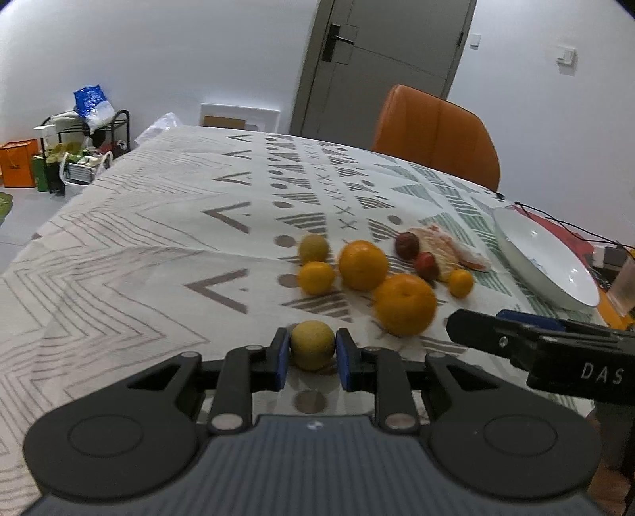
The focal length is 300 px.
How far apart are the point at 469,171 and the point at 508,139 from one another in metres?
0.538

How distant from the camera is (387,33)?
4.106 feet

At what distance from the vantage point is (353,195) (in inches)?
13.23

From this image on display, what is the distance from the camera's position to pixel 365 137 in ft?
5.491

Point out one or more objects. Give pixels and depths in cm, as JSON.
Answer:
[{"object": "bowl", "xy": [516, 234], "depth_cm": 37.6}, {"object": "cloth", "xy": [139, 254], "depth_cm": 19.7}, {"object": "green fruit", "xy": [312, 344], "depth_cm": 13.7}]

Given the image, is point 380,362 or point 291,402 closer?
point 380,362

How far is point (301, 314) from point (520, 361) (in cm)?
13.7

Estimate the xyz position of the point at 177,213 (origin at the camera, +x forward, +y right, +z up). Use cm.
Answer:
(24.3, -12.4, 4.7)

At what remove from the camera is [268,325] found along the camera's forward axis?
0.596ft

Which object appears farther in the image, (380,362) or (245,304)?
(245,304)

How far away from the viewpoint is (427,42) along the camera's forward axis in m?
1.285

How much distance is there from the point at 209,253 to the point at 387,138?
2.035 feet

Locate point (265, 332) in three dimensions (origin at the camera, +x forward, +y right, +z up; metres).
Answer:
(0.177, -0.030, -0.041)

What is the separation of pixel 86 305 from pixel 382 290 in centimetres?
20.1

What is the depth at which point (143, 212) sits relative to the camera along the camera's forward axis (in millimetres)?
235

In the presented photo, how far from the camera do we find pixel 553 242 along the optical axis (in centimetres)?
36.7

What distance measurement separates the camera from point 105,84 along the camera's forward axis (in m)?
1.204

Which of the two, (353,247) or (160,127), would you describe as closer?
(353,247)
